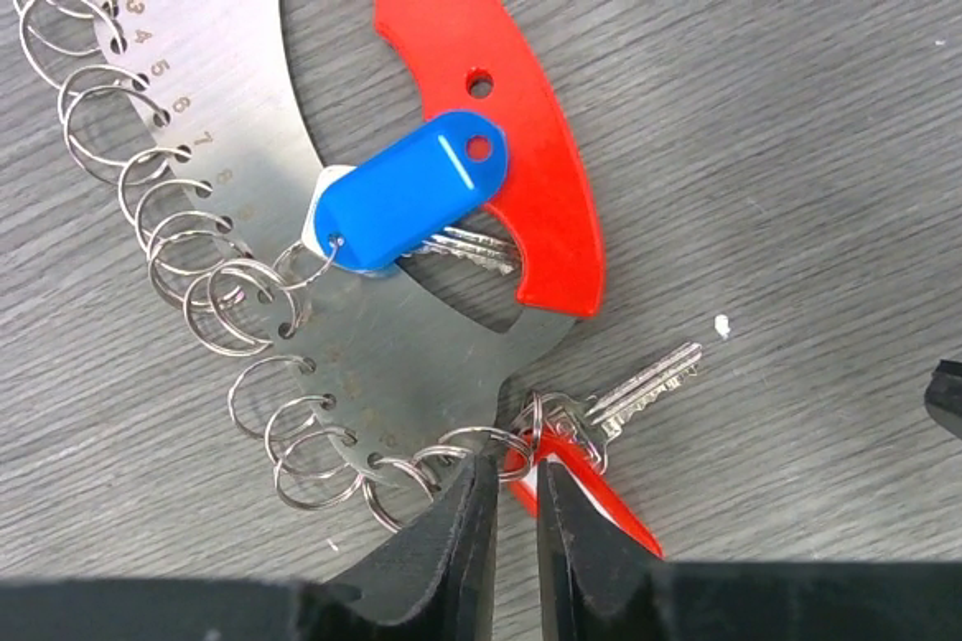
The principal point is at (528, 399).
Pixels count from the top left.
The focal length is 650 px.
Can you work out the 3D position of the red curved grip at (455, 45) relative to the camera? Please use x right, y up, z backward and give the numbers in cm.
Answer: [-1.7, 8.2, -14.9]
